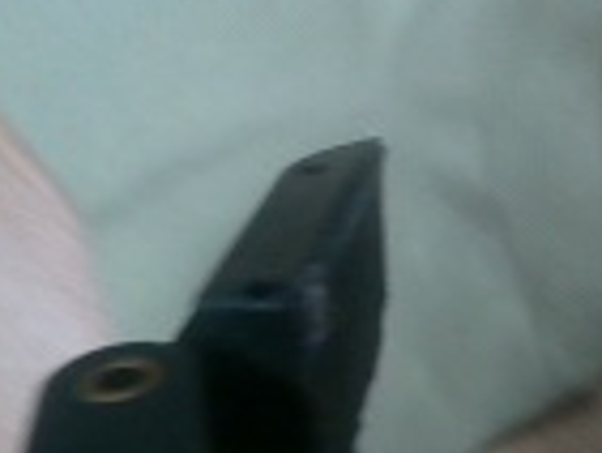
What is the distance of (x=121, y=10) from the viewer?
16.1cm

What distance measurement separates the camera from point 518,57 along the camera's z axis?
0.14 meters

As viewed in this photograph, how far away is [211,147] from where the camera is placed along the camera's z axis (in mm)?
148

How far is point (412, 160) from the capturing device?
0.451 ft

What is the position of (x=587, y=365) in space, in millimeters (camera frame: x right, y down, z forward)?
(39, 19, 122)

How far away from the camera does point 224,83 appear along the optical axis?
151mm

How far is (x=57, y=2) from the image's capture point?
16.6 cm

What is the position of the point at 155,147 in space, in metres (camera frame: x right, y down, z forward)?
(-0.022, -0.012, 0.151)

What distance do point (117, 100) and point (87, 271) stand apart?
0.03 meters

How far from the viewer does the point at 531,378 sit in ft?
0.41

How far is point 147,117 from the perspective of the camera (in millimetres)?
153

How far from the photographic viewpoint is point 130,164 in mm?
153

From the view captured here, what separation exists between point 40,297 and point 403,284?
0.06 meters

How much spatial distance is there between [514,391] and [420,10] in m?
0.06

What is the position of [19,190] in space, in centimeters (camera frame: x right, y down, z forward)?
(-4.4, -0.6, 16.1)

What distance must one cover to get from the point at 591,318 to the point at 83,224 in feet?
0.26

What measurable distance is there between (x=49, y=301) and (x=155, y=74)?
0.126 ft
